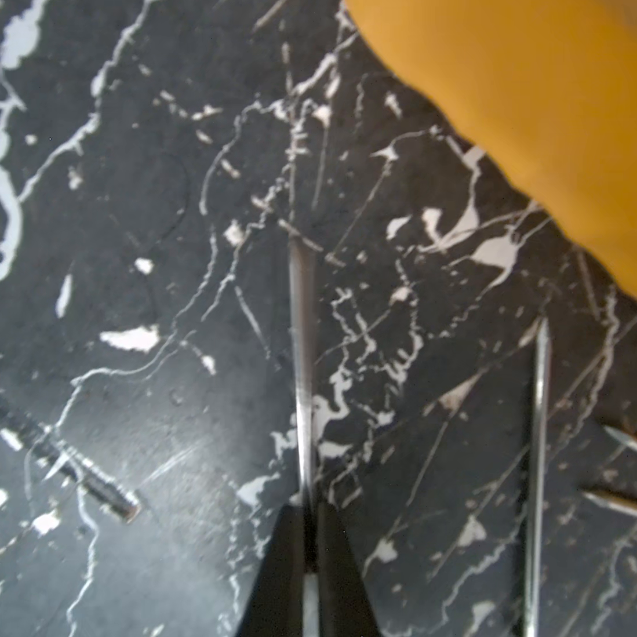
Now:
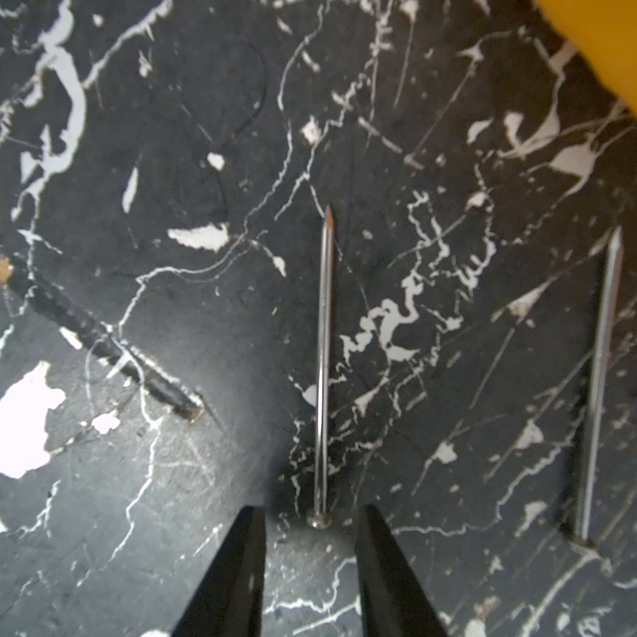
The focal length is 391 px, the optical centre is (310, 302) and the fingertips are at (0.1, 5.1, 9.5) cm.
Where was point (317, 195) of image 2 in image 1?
[243, 295]
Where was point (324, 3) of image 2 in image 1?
[241, 113]
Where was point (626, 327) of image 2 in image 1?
[563, 418]
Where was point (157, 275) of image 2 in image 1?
[91, 376]
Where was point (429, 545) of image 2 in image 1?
out of view
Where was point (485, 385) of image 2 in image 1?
[421, 480]
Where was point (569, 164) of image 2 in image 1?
[491, 256]
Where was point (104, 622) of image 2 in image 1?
out of view
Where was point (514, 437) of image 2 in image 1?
[455, 534]
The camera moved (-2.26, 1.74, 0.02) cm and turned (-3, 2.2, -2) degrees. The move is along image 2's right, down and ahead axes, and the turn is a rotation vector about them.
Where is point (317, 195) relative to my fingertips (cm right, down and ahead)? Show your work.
In image 1: (243, 295)
Lens distortion: small
Corrected for the turn = (243, 295) rotated by (3, -2.2, 2) degrees = (228, 272)
Disparity in x = 228 - 317 = -89 px
Pixels from centre = 228 - 310 = -82 px
Depth = (focal length * move right - pixels from centre * move ahead) / disparity = (391 * (-2.26) - (-82) * 0.02) / (-89) = (-883.66 - (-1.64)) / (-89) = -882.02 / (-89) = 9.9 cm
Right of the camera ≈ 0.2 cm
Down from the camera ≈ -2.5 cm
Offset = (right, down, depth) - fingertips = (0.2, -2.5, 9.9) - (0.1, 5.1, 9.5) = (0.1, -7.6, 0.4) cm
Would closing now pinch that exact spot? no
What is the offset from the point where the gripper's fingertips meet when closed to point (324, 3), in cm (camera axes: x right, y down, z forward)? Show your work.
In image 1: (241, 113)
Lens distortion: small
Corrected for the turn = (241, 113) rotated by (3, -2.2, 2) degrees = (231, 83)
Disparity in x = 231 - 324 = -93 px
Pixels from centre = 231 - 310 = -79 px
Depth = (focal length * move right - pixels from centre * move ahead) / disparity = (391 * (-2.26) - (-79) * 0.02) / (-93) = (-883.66 - (-1.58)) / (-93) = -882.08 / (-93) = 9.5 cm
Right of the camera ≈ 0.4 cm
Down from the camera ≈ -6.8 cm
Offset = (right, down, depth) - fingertips = (0.4, -6.8, 9.5) - (0.1, 5.1, 9.5) = (0.3, -11.9, 0.0) cm
Would closing now pinch that exact spot? no
